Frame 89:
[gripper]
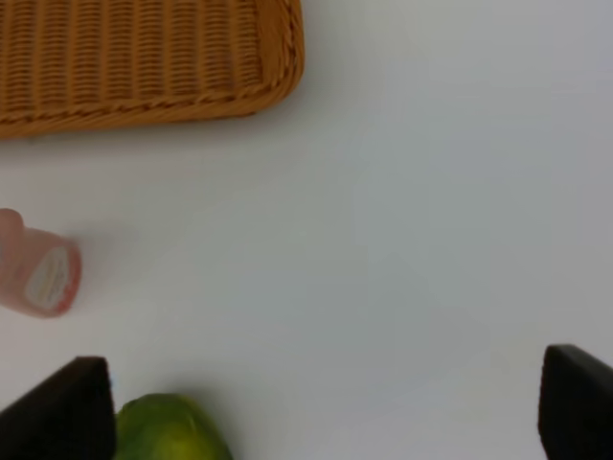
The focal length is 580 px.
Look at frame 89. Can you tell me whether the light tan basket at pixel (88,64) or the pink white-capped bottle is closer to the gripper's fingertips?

pink white-capped bottle

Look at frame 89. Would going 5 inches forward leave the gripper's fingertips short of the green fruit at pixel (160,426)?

Yep.

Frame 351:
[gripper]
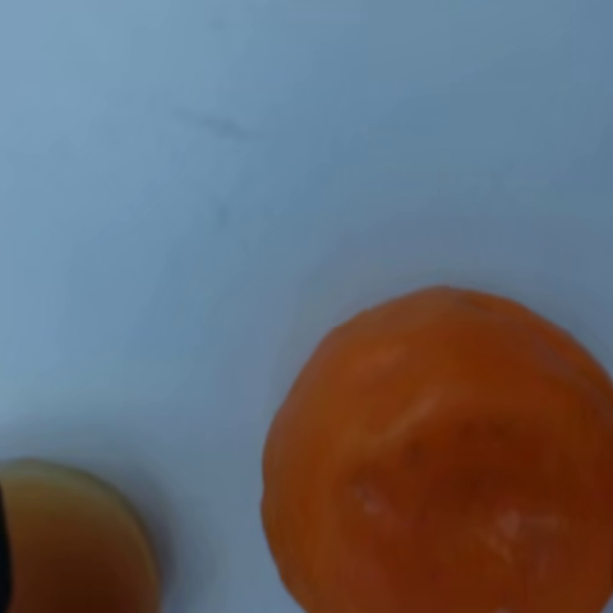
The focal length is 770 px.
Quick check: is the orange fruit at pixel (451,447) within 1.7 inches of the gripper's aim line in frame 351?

Yep.

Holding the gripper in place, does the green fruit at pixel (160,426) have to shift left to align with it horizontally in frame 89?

Nope.

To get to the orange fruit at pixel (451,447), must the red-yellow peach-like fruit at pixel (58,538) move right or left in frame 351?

right

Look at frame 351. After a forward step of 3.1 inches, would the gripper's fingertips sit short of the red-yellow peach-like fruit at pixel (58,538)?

Nope.

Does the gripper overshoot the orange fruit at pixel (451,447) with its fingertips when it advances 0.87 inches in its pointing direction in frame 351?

Yep.

